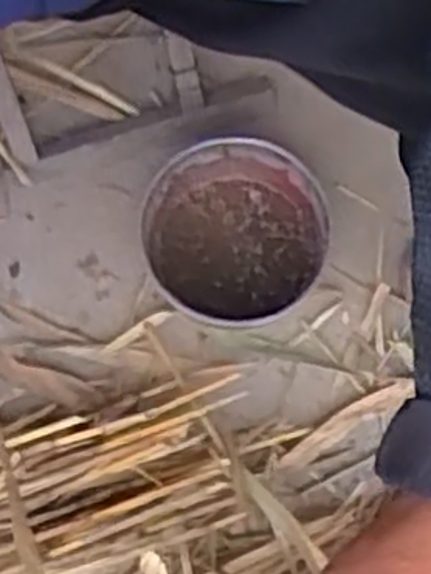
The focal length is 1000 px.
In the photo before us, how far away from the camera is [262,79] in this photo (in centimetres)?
92.8

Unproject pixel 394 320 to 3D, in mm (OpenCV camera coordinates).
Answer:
(160, 30, 891)

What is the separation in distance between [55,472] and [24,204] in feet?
0.85

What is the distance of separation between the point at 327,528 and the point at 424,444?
503 mm

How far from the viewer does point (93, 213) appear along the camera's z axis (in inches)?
36.22

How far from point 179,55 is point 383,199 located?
0.23 m

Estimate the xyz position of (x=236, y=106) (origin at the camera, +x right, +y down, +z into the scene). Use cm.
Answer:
(1.9, -16.5, 91.9)

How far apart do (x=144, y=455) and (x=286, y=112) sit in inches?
13.60

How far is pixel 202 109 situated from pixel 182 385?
9.88 inches

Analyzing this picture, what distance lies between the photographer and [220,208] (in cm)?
89.9

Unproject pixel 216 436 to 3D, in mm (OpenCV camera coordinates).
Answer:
(1, 123, 820)

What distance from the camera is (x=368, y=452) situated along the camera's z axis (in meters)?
0.87

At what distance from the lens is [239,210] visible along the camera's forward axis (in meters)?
0.90

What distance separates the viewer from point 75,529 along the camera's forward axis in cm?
79.0

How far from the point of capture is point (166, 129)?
0.91 m

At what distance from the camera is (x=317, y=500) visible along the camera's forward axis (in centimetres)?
85.2

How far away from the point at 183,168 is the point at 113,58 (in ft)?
0.48

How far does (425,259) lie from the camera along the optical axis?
1.205 ft
